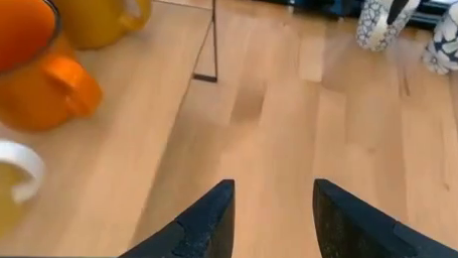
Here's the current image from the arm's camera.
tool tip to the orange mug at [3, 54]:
35 centimeters.
